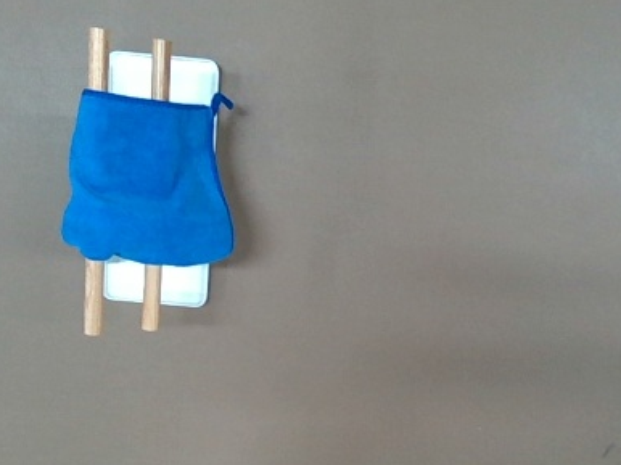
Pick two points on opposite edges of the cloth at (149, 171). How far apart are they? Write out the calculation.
Real size ≈ 13.0 cm
Edges: (147, 262), (151, 100)
Apparent size = √((151 - 147)² + (262 - 100)²) = 162 px
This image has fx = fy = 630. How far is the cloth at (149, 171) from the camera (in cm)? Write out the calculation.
Depth = focal length · real size / apparent size = 630 · 13.0 / 162 = 50.6 cm
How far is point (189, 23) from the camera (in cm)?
59.2
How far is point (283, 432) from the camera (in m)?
0.67
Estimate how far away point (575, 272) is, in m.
0.64
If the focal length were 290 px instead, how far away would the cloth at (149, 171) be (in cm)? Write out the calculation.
Depth = focal length · real size / apparent size = 290 · 13.0 / 162 = 23.3 cm
